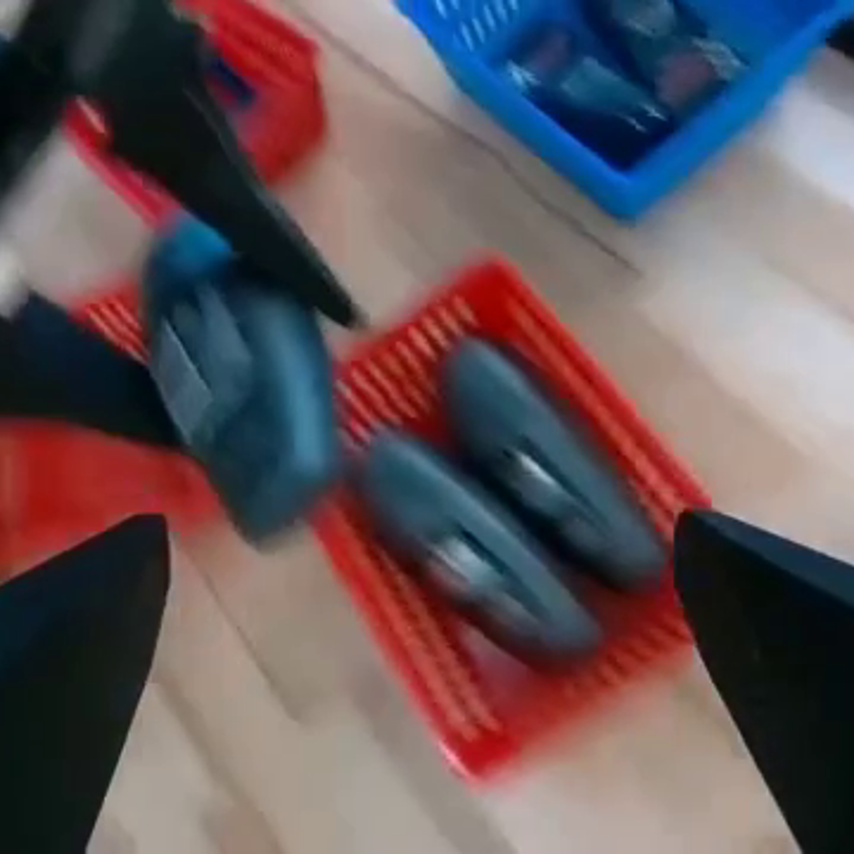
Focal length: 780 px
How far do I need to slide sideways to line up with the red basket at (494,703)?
0.038 m to the right

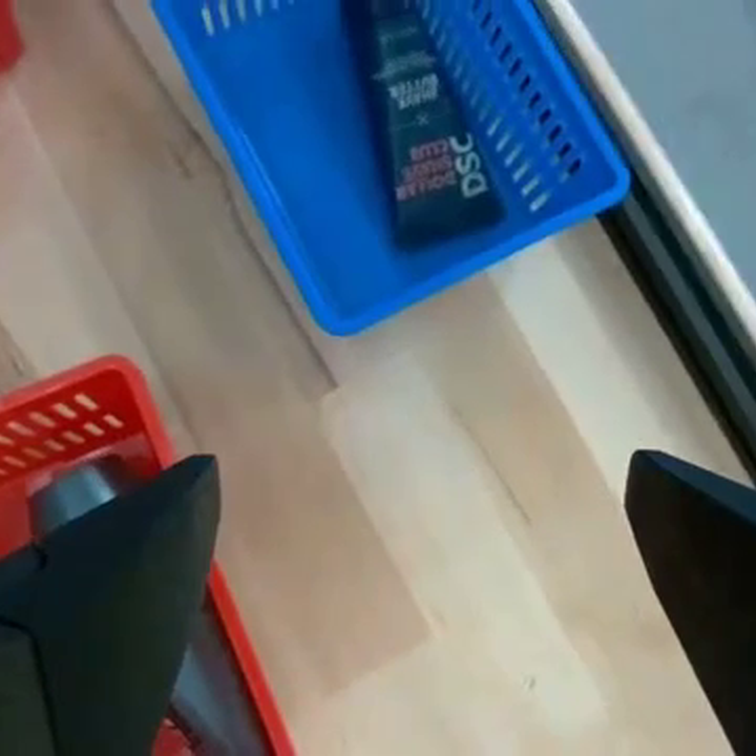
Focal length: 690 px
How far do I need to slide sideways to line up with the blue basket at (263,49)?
0.055 m to the left

